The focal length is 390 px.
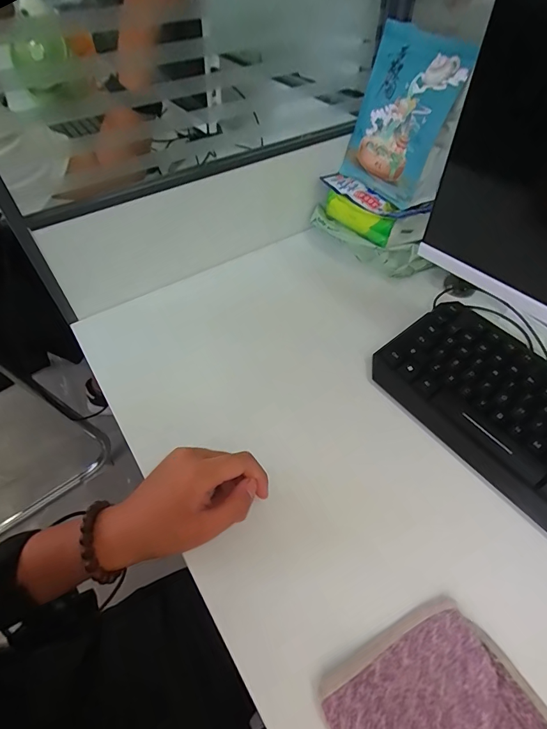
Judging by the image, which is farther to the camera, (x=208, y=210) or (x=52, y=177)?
(x=52, y=177)

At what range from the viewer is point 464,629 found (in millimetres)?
285

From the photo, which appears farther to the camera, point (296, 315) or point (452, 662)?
point (296, 315)

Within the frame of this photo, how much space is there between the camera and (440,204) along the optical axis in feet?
1.338

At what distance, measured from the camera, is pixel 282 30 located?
48.8 centimetres

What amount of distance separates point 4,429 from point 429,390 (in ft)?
5.000

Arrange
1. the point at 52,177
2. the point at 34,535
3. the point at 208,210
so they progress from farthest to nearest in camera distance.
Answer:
the point at 52,177 > the point at 208,210 > the point at 34,535

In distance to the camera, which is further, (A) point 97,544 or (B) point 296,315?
(B) point 296,315

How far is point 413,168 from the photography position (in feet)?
1.636

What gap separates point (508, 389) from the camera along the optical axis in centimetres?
39.3

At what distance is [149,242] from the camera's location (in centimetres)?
51.3

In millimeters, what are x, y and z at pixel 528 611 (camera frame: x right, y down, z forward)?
(205, 198, 311)

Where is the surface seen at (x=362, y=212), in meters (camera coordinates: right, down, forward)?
(0.124, -0.211, 0.540)

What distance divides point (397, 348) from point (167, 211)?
33.3 cm

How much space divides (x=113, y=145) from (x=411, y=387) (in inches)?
16.67

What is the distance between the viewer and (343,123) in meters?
0.561

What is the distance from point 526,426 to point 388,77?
0.460 m

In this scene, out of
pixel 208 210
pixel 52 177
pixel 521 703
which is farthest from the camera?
pixel 52 177

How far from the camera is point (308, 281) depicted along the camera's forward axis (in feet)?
2.014

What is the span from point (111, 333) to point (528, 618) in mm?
561

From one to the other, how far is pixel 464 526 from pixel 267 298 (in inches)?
16.92

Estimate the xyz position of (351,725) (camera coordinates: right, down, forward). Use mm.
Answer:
(49, 229, 246)

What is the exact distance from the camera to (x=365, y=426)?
421 millimetres
